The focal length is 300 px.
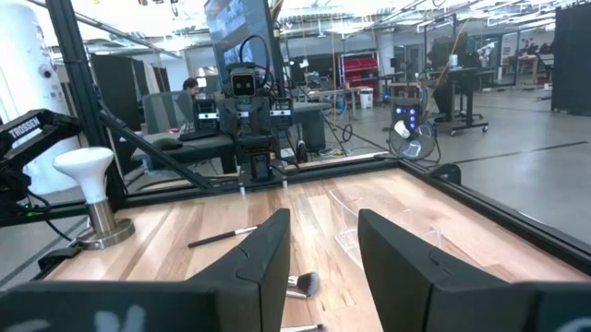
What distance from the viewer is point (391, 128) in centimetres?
351.5

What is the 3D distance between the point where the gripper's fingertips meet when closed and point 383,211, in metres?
0.478

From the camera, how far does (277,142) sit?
75.5cm

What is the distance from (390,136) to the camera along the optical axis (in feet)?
11.478

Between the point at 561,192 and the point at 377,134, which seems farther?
the point at 377,134

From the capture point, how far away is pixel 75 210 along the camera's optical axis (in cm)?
69.8

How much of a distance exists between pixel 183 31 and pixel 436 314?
4824mm

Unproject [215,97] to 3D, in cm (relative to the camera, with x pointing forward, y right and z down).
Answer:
(56.3, -15.3, -13.2)

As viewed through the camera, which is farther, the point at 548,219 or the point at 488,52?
the point at 488,52

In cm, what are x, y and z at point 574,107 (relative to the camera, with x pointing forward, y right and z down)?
(388.1, 363.8, -78.4)

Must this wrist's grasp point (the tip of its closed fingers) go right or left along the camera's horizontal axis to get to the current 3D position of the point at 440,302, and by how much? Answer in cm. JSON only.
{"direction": "right", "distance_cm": 1.7}

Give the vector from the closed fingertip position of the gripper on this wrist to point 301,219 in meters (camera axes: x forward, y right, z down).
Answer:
(0.457, -0.002, 0.079)

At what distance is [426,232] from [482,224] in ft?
0.300

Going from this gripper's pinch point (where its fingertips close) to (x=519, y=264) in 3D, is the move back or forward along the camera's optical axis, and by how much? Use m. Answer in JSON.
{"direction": "forward", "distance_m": 0.262}

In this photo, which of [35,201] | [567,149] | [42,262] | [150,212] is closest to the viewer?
[42,262]

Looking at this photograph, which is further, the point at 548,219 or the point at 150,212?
the point at 548,219

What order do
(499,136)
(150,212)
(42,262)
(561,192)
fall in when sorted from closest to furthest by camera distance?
(42,262), (150,212), (561,192), (499,136)

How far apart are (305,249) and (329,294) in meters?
0.108

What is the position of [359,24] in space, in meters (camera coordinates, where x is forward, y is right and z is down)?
(4.247, 0.896, -2.038)

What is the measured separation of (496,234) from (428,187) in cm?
20.5

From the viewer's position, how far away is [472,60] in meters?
4.215

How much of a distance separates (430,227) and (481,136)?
4230mm

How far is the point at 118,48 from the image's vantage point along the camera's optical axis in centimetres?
409.2

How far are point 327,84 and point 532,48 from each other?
9.415 feet

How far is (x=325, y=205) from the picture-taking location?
2.018 ft

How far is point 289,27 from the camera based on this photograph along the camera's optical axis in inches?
162.96

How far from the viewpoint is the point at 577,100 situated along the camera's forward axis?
12.635 feet
